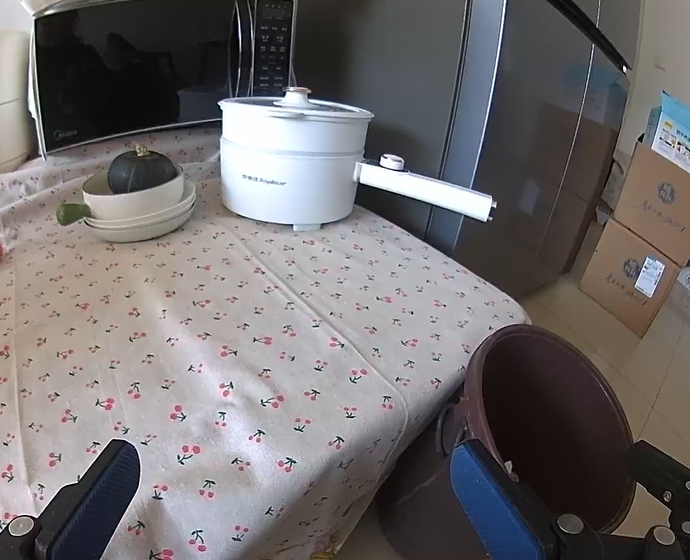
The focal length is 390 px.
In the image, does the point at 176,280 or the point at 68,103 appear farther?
the point at 68,103

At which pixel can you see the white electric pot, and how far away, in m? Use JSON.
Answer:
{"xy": [294, 163], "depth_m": 0.494}

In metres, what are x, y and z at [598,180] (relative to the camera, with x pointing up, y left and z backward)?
(0.363, -0.863, -1.068)

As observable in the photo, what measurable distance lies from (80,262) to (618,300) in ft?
5.106

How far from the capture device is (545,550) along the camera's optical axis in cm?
5.5

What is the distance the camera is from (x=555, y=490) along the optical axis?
0.414 meters

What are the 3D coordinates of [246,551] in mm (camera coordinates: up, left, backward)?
(-187, 65, -210)

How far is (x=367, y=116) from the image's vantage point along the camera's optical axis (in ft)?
1.698

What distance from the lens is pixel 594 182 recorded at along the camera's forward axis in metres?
1.040

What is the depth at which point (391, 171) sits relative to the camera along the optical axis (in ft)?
1.768

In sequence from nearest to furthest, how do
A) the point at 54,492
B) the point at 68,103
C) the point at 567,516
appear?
the point at 567,516, the point at 54,492, the point at 68,103

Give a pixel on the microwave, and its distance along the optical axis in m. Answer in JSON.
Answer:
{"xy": [159, 75], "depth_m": 0.517}

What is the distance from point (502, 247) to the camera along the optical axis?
2.600 feet

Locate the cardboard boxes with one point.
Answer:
(647,238)

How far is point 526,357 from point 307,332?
0.275m

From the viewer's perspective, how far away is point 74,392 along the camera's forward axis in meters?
0.253

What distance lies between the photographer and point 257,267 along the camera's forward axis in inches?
17.65

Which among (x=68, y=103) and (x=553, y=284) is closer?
(x=68, y=103)

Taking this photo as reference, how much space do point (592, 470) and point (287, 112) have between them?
59.0cm

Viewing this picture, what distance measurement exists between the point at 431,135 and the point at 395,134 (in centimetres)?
9.1
